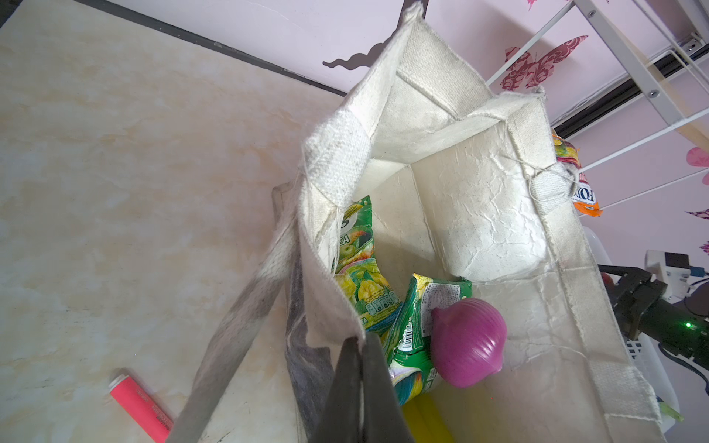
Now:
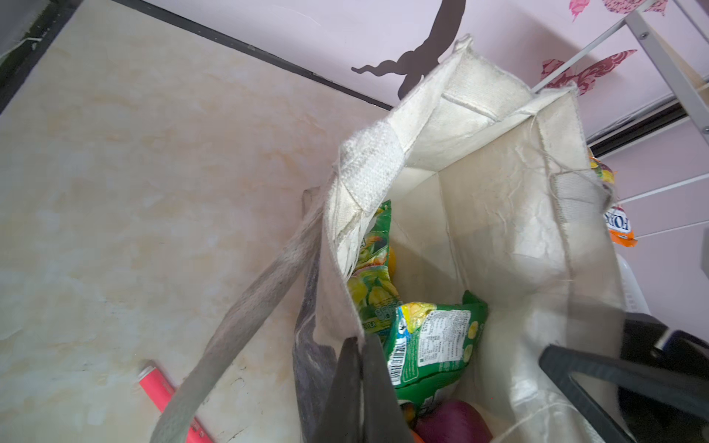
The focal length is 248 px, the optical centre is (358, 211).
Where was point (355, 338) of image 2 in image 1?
on the gripper
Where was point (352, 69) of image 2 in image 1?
[324, 63]
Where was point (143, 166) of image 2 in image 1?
[104, 166]
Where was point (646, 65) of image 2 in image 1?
[597, 49]
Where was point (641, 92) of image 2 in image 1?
[595, 75]
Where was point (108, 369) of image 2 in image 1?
[74, 383]
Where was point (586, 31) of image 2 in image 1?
[541, 17]
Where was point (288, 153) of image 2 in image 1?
[263, 147]
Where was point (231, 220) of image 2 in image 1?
[205, 218]
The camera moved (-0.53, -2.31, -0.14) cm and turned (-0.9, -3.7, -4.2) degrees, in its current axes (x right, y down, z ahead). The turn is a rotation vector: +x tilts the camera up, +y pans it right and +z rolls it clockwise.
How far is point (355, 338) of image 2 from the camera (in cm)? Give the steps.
In image 1: it moves with the camera, so can't triangulate
Depth: about 8.8 cm
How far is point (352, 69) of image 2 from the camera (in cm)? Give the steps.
In image 1: (324, 63)
Lens distortion: small, but non-square pixels can throw off triangulation
Depth: about 52.0 cm
